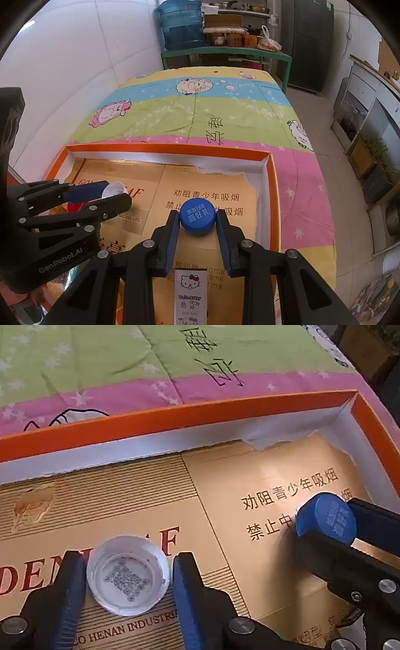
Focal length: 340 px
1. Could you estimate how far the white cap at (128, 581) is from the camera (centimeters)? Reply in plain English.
Its depth is about 12.0 cm.
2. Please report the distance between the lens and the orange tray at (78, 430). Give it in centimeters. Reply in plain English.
Maybe 12.2 cm.
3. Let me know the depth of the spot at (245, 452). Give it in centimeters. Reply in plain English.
I'd estimate 17.6 cm.
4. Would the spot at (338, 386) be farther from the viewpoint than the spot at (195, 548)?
Yes
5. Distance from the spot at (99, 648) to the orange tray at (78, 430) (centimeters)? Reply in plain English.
Just about 8.4 cm.
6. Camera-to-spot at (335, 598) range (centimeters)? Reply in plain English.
Roughly 14.9 cm.
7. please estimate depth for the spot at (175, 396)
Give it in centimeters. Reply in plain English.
Estimated at 18.5 cm.
